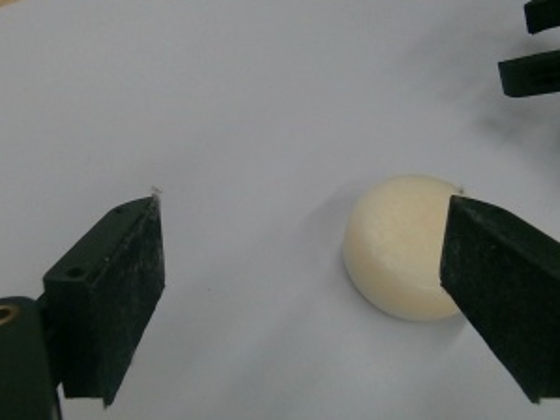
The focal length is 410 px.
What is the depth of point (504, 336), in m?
0.079
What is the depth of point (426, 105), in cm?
27.8
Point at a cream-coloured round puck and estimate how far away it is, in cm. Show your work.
Location: (399, 214)
Opposite edges: (400, 315), (402, 177)
Size in the image = √((402 − 400)² + (315 − 177)²) = 138 px
Real size ≈ 6.3 cm
Distance from the camera = focal length × real size / size in the image = 410 × 6.3 / 138 = 18.7 cm
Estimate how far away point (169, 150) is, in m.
0.245
